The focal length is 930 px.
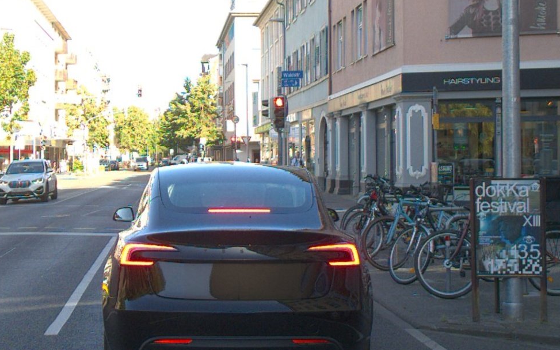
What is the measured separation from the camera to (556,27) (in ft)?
87.8

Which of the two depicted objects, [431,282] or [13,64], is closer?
[431,282]

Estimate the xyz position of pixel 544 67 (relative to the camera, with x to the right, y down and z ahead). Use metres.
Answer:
(7.42, -2.89, 26.76)

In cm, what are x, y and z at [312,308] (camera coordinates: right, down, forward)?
(19, 77, 570)

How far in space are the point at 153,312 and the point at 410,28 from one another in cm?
2300

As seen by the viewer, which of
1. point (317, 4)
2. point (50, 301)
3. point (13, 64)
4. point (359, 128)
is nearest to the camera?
point (50, 301)

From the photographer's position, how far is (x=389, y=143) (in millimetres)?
30622

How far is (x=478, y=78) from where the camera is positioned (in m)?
27.2

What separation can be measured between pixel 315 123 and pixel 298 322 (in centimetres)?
3867

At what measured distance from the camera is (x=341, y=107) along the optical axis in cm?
3710

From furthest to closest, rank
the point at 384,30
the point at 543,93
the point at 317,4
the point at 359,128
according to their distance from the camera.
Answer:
the point at 317,4 > the point at 359,128 > the point at 384,30 > the point at 543,93

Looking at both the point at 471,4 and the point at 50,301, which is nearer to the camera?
the point at 50,301

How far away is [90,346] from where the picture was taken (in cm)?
749

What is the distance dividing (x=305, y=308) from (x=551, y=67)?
74.2 ft

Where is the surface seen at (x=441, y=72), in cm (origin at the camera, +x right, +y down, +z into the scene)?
(468, -283, 2740)

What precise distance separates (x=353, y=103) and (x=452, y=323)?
26.4 m

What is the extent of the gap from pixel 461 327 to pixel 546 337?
720 mm

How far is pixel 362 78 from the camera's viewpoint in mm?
33828

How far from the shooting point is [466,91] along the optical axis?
27.3m

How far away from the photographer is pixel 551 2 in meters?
26.7

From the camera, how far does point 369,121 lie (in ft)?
107

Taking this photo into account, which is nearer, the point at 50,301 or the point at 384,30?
the point at 50,301

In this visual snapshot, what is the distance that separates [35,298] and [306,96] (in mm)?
37687
